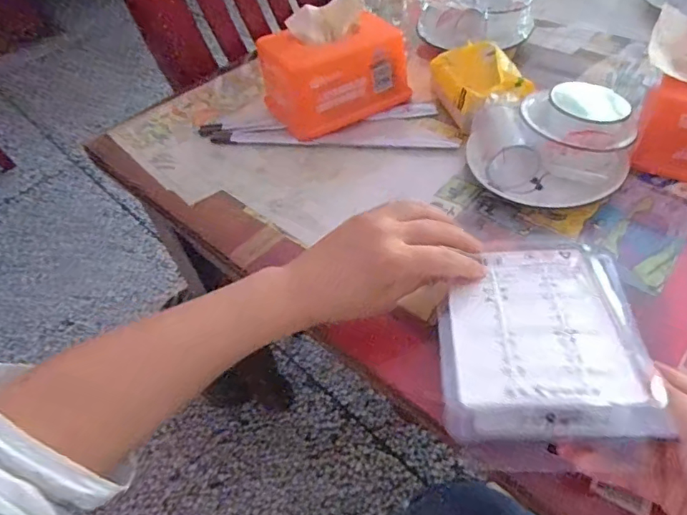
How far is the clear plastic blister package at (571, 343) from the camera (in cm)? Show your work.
Opposite edges: (442, 386), (665, 388)
Real size: about 16.0 cm
Size in the image = sqrt((665 - 442)^2 + (388 - 386)^2) = 223 px
Focal length: about 500 px
Distance from the camera = focal length * real size / size in the image = 500 * 16.0 / 223 = 35.9 cm
